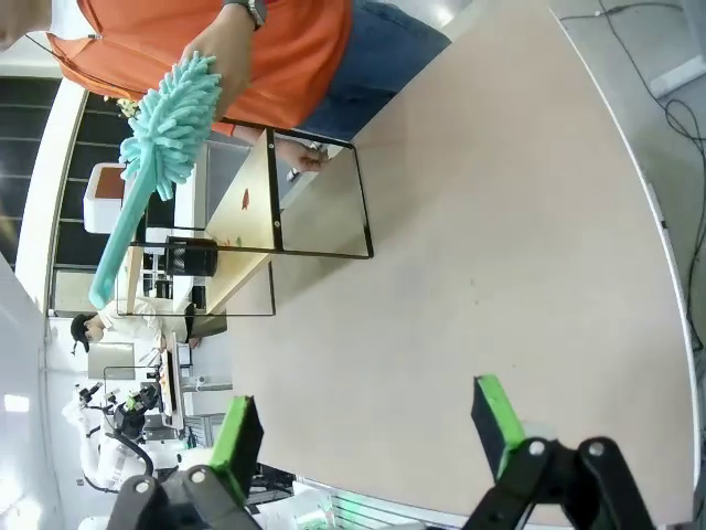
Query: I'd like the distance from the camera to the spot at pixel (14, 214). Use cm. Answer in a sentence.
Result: The camera is separated from the spot at pixel (14, 214) by 374.4 cm.
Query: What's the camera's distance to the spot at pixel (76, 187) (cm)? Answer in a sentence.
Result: From the lens, the spot at pixel (76, 187) is about 435.9 cm away.
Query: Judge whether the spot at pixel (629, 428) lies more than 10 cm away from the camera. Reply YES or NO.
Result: YES.
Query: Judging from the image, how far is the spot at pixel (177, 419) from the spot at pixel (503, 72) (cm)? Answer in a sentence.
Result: Measured point to point, the spot at pixel (177, 419) and the spot at pixel (503, 72) are 280.5 cm apart.
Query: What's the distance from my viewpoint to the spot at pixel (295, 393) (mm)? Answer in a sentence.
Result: The camera sees the spot at pixel (295, 393) at a depth of 958 mm.
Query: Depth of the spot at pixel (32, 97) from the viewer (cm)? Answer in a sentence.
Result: Along the camera's viewing axis, the spot at pixel (32, 97) is 378.7 cm out.
